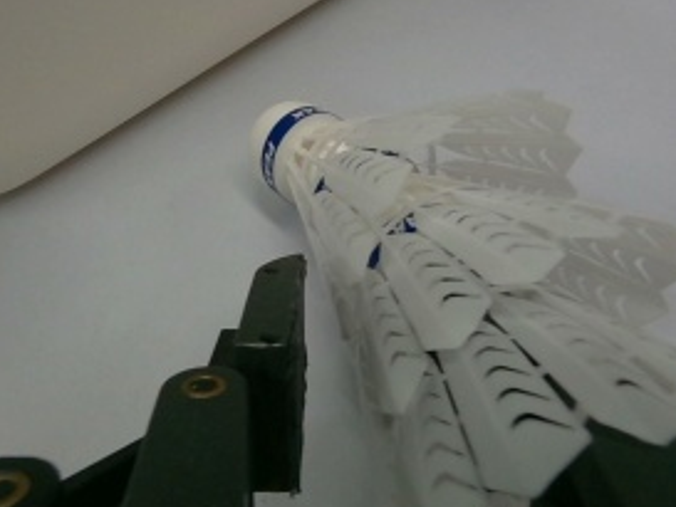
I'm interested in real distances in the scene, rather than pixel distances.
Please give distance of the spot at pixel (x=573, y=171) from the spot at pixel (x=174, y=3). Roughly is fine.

~13 cm

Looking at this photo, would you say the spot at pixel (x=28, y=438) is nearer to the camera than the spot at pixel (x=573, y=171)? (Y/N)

Y

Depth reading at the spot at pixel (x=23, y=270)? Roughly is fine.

Around 15 cm.

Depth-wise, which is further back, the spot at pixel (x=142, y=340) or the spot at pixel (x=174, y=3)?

The farther one is the spot at pixel (x=174, y=3).

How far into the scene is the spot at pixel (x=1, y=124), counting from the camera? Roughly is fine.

That's 15 cm.

